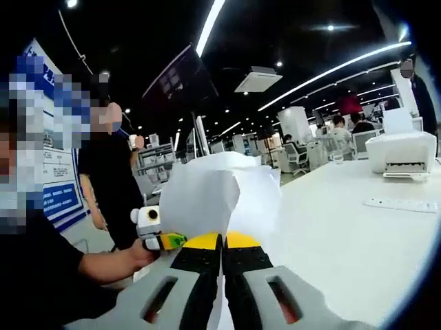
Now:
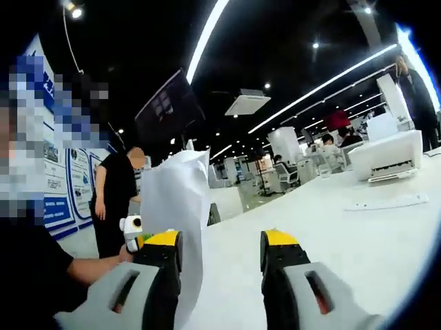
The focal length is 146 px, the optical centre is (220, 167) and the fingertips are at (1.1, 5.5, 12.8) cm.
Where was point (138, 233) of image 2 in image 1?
[155, 227]
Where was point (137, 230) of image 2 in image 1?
[153, 223]
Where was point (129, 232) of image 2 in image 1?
[144, 226]
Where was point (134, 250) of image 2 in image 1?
[155, 249]
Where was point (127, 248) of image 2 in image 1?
[145, 245]
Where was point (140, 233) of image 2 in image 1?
[158, 227]
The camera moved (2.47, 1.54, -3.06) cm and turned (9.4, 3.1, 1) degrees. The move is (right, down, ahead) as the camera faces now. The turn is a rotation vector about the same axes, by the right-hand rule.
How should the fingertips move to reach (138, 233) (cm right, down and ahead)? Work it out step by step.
Same point in image 1: (155, 227)
Lens distortion: too large to triangulate
Depth ~ 25.8 cm
Right of the camera ~ -18.2 cm
Down from the camera ~ 14.6 cm
Offset = (right, down, depth) - fingertips = (-18.2, 14.6, 25.8) - (1.1, 5.5, 12.8) = (-19.3, 9.1, 13.0) cm
Between the fingers? no
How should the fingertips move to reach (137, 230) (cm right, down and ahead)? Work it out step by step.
Same point in image 1: (153, 223)
Lens distortion: too large to triangulate
Depth ~ 26.1 cm
Right of the camera ~ -18.4 cm
Down from the camera ~ 14.1 cm
Offset = (right, down, depth) - fingertips = (-18.4, 14.1, 26.1) - (1.1, 5.5, 12.8) = (-19.5, 8.6, 13.3) cm
Between the fingers? no
